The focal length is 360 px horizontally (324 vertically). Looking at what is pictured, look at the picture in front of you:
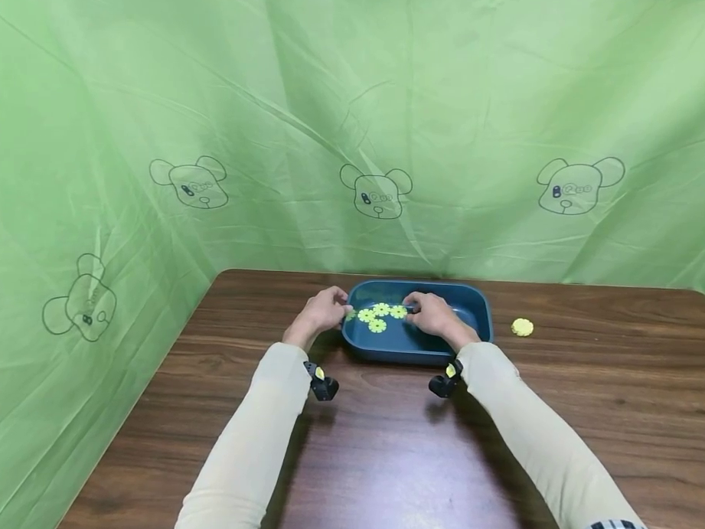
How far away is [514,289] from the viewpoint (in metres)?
0.704

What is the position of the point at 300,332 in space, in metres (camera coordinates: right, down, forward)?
(-0.069, 0.101, 0.481)

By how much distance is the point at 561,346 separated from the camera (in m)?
0.582

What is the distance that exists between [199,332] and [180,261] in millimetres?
157

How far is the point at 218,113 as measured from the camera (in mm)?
537

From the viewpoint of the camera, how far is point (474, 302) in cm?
61.8

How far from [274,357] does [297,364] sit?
29 mm

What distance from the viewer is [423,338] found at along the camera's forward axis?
625 millimetres

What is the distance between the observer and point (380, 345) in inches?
24.07

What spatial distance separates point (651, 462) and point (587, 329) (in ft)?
0.752

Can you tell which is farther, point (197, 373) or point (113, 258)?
point (197, 373)

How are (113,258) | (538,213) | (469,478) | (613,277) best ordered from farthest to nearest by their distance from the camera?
(613,277)
(538,213)
(113,258)
(469,478)

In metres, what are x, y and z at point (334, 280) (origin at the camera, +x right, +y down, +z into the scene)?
(-0.039, 0.042, 0.810)

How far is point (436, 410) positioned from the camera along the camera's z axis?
1.752 feet

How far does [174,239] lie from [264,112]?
322mm

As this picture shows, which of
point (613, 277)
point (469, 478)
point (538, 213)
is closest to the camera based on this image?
point (469, 478)

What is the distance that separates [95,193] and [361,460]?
0.523 metres

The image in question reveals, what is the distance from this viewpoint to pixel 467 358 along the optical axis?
46.5 cm

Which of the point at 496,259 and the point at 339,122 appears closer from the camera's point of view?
the point at 339,122

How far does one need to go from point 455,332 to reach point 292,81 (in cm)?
44.6

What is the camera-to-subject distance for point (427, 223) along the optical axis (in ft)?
2.012

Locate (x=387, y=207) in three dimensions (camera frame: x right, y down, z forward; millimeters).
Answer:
(61, -109, 611)

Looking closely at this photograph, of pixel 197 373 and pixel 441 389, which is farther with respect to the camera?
pixel 197 373
